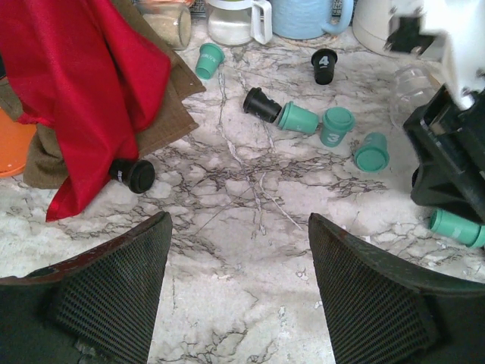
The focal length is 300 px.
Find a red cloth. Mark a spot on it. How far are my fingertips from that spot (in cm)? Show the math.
Where the fingertips would meet: pixel (229, 218), depth ≈ 15.0 cm
Red cloth: pixel (88, 79), depth ≈ 28.1 cm
Ahead = object depth − fingertip depth = 28.1 − 15.0 = 13.1 cm
Right of the fingertips ≈ -14.1 cm
Down from the fingertips ≈ -11.7 cm
Distance = √(ahead² + right² + down²) = √(13.1² + (-14.1)² + (-11.7)²) = 22.5 cm
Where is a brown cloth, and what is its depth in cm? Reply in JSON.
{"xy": [46, 171], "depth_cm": 30.9}
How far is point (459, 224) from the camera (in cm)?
29.1
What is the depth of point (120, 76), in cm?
32.3
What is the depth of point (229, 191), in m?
0.328
